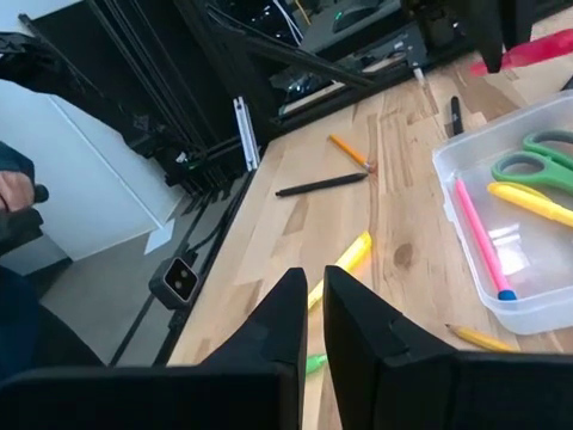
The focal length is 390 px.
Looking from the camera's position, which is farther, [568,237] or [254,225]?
[254,225]

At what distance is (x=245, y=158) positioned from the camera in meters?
0.835

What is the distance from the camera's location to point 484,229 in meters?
0.316

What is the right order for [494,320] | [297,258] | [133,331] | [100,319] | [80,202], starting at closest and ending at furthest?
[494,320], [297,258], [133,331], [100,319], [80,202]

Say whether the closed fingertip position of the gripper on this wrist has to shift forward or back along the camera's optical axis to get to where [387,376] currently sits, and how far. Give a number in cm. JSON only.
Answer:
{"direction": "back", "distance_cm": 5.3}

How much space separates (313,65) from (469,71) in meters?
0.273

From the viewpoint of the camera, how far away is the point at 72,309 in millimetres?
3021

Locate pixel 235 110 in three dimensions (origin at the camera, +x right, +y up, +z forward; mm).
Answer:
(-110, 225, 832)

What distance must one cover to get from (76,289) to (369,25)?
3.310 m

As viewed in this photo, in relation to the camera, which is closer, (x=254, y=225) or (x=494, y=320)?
(x=494, y=320)

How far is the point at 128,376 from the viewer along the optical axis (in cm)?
3.4

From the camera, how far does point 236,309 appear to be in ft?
1.344

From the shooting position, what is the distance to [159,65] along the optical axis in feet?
9.333

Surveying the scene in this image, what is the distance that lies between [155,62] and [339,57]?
7.365 feet

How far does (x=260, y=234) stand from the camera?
1.674ft

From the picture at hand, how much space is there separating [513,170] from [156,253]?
301.4 cm

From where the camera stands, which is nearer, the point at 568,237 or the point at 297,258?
the point at 568,237

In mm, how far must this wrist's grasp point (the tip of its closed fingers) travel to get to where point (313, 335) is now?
233

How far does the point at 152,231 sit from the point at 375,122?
3175 mm

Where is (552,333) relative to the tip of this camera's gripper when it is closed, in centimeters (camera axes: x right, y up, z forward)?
(15.1, -5.2, 12.4)

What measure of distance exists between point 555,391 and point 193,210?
11.600 feet

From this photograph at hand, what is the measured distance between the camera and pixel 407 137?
52.0cm

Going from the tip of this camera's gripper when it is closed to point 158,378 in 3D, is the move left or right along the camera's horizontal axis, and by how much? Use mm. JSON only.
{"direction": "left", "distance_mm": 19}

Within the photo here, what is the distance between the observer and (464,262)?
1.017 ft

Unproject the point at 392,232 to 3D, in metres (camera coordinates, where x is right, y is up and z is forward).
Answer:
(0.103, -0.017, 0.383)

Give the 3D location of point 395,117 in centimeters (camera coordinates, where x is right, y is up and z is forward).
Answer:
(16.3, 14.6, 58.4)

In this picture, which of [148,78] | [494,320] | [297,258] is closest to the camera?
[494,320]
